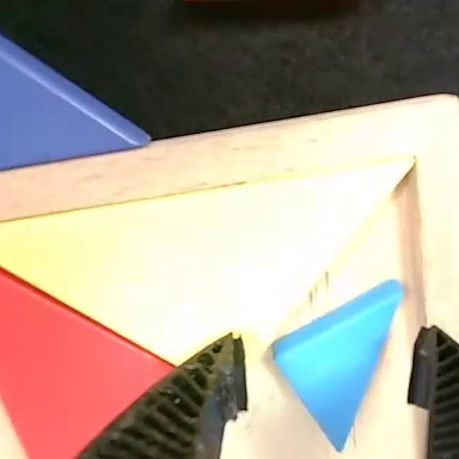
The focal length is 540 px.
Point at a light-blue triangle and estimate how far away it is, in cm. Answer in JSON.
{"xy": [338, 357], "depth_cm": 13.7}
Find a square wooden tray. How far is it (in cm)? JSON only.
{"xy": [275, 136], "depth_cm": 11.5}
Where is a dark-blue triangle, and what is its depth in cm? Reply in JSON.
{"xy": [1, 108], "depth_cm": 10.7}
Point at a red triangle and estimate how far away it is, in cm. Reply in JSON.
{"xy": [24, 347], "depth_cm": 12.7}
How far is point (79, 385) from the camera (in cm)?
13.2
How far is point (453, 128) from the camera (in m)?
0.118
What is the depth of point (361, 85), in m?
0.120
